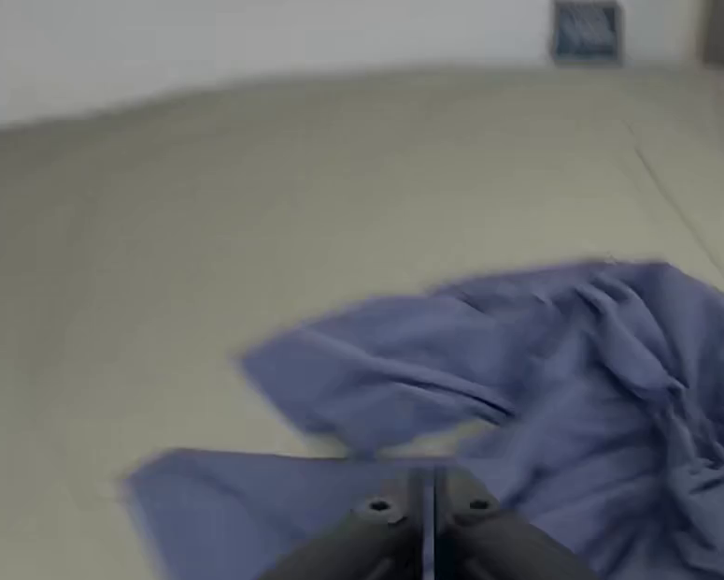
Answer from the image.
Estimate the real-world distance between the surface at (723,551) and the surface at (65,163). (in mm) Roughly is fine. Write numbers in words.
one thousand eighty millimetres
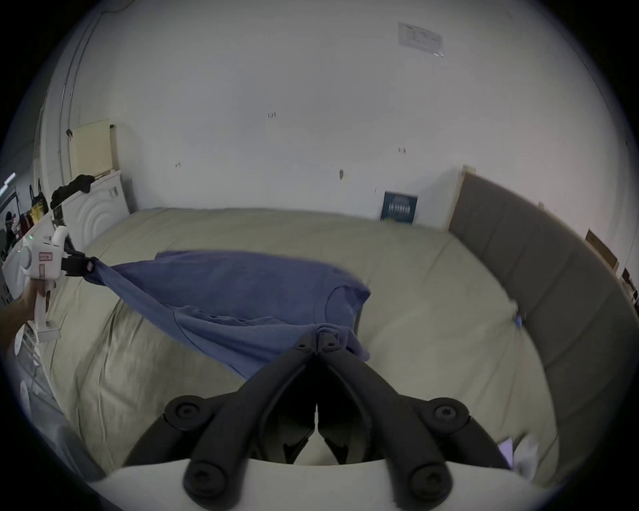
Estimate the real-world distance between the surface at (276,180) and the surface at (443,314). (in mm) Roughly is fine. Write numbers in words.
eight hundred eighty millimetres
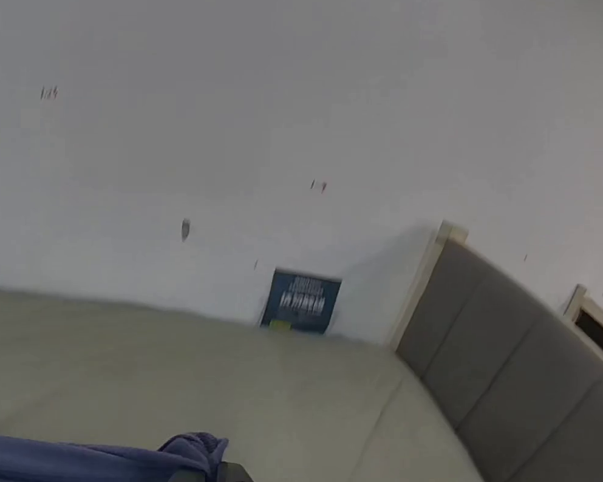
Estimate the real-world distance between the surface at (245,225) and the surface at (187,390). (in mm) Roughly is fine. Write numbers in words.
three hundred ninety-three millimetres
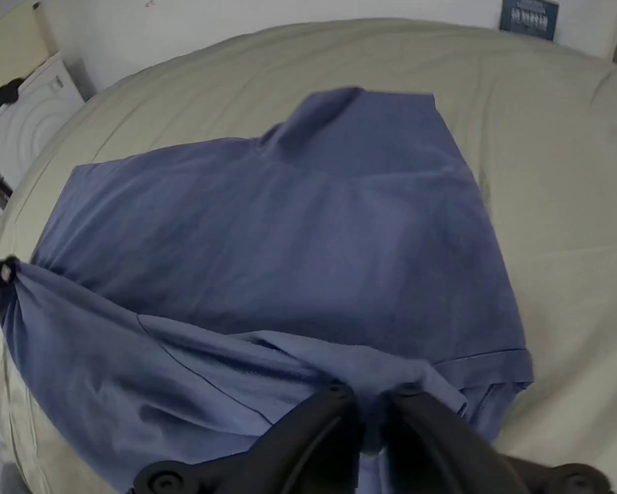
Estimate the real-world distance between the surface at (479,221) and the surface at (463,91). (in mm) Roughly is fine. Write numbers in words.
two hundred six millimetres
